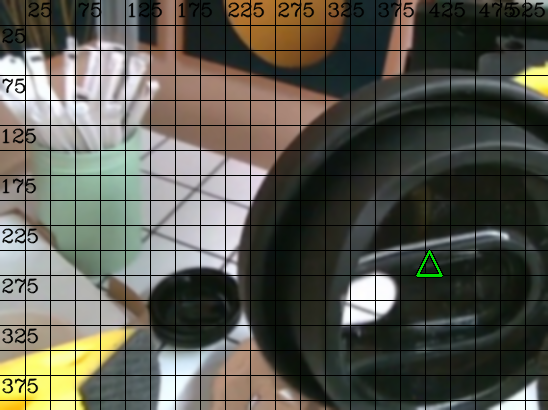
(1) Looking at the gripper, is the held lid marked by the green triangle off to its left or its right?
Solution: The answer is right.
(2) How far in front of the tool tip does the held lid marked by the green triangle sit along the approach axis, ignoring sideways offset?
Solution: The held lid marked by the green triangle is 0.030 m ahead.
